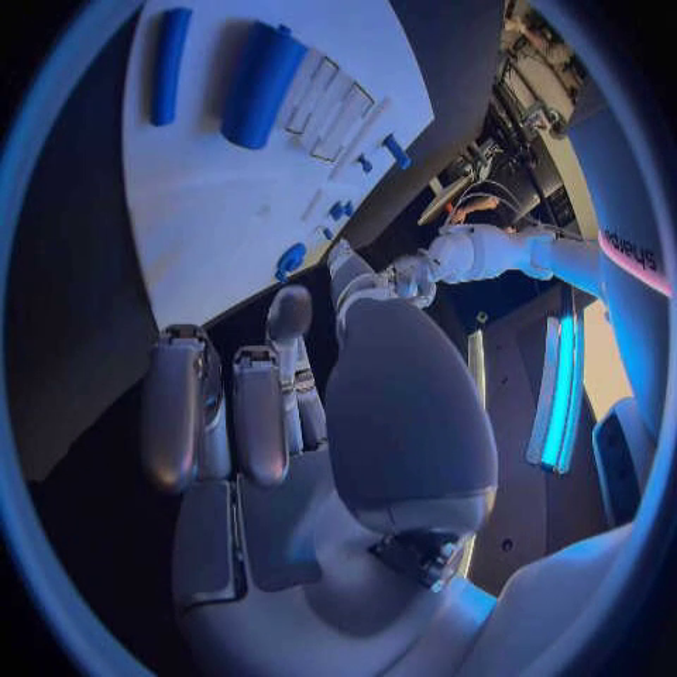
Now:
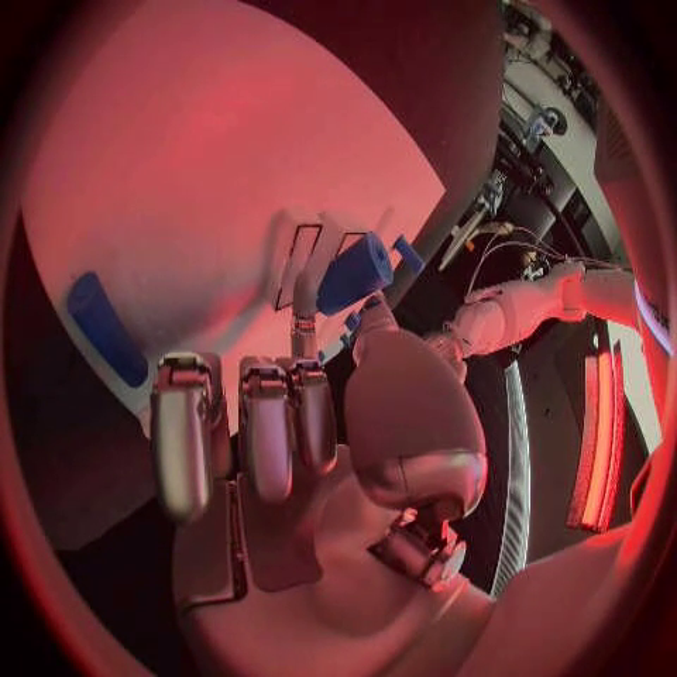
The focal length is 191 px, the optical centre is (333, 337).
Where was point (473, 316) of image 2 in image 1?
[444, 241]
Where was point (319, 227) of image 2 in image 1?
[336, 67]
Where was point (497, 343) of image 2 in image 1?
[464, 273]
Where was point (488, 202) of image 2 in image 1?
[474, 170]
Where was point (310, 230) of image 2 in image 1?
[331, 68]
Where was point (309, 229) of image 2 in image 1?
[331, 66]
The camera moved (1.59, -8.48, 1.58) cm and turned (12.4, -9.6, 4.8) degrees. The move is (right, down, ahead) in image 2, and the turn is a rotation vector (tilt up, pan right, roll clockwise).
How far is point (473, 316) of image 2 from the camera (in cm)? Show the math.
Match in image 1: (444, 241)
Lens distortion: too large to triangulate
Depth by eye ≈ 32.6 cm
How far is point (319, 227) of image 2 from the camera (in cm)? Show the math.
Match in image 1: (336, 67)
Lens distortion: too large to triangulate
Depth by eye ≈ 10.1 cm
